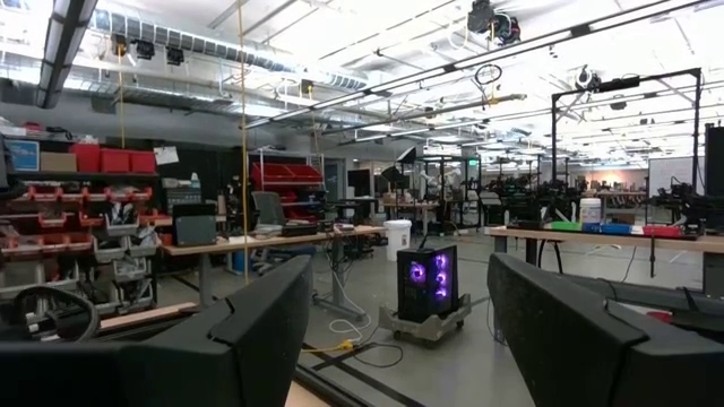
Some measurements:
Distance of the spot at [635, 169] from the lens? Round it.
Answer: 411 centimetres.
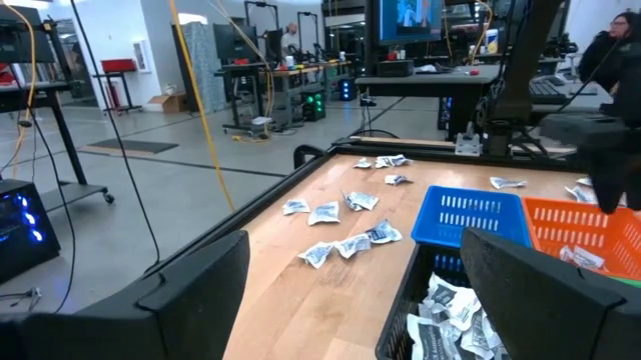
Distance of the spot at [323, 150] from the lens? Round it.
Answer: 78 centimetres.
